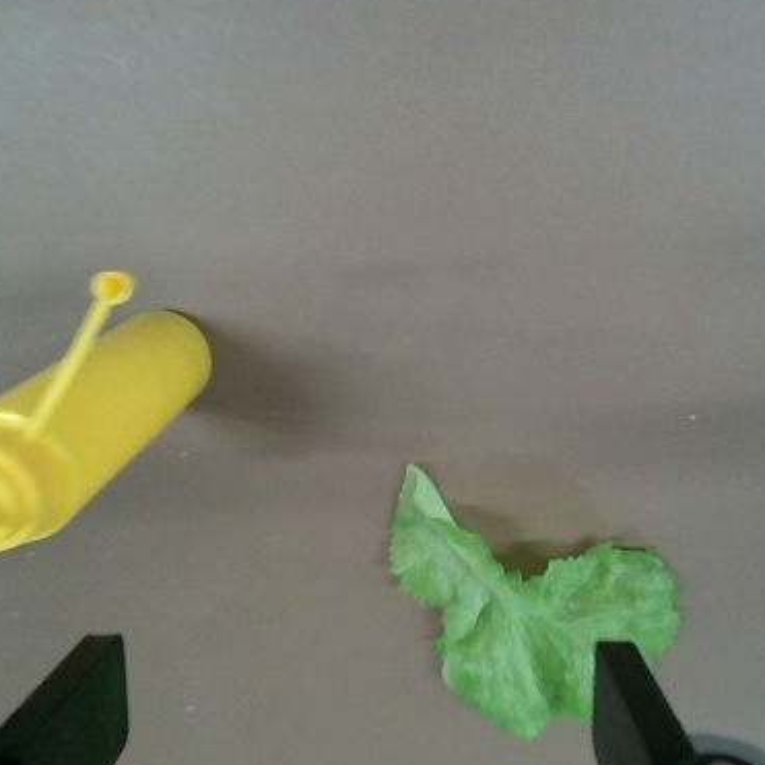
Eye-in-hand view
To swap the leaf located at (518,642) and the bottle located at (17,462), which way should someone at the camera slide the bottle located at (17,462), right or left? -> right
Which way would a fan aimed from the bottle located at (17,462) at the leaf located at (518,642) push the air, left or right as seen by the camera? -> right
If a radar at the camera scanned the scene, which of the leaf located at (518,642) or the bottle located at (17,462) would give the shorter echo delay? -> the bottle
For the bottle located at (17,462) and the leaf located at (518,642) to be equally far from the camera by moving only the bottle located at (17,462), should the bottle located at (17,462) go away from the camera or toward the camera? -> away from the camera
